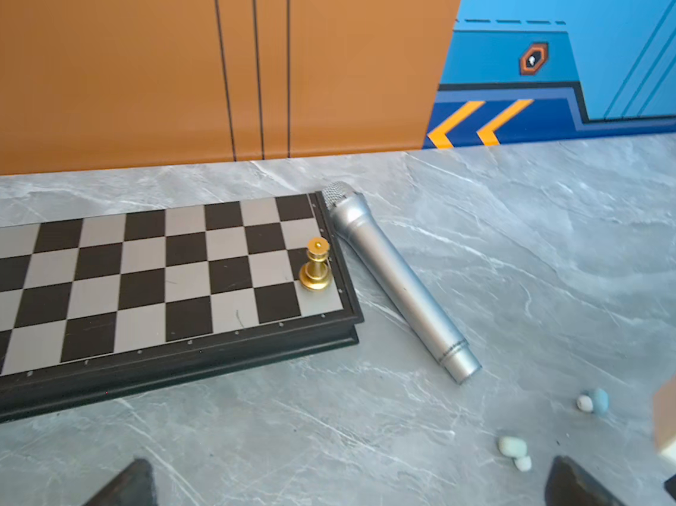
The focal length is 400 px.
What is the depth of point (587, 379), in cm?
37.4
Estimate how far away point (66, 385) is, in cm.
28.7
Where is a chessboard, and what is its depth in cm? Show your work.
Pixel: (141, 285)
Opposite edges: (100, 216), (138, 391)
Span in the image = √((138 − 100)² + (391 − 216)²) = 179 px
Actual span ≈ 16.1 cm
Depth = focal length × actual span ÷ span in the image = 400 × 16.1 ÷ 179 = 36.0 cm
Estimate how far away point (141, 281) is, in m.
0.339
